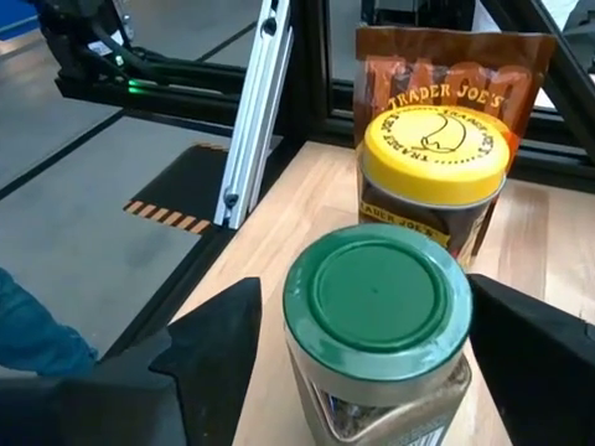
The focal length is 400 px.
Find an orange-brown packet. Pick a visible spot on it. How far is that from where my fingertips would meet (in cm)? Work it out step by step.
Where the fingertips would meet: at (361, 293), depth: about 10.9 cm
Orange-brown packet: at (454, 68), depth: about 17.1 cm
Ahead = object depth - fingertip depth = 17.1 - 10.9 = 6.2 cm
Right of the fingertips: about 4.6 cm
Down from the fingertips: about -8.6 cm
Total distance = sqrt(ahead^2 + right^2 + down^2) = sqrt(6.2^2 + 4.6^2 + (-8.6)^2) = 11.6 cm
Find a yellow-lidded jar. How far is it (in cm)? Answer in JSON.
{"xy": [434, 156], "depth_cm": 12.5}
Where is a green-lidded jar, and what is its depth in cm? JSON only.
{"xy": [376, 309], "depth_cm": 9.2}
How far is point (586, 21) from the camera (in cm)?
217.3
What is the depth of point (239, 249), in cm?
25.1
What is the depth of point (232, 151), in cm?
26.5
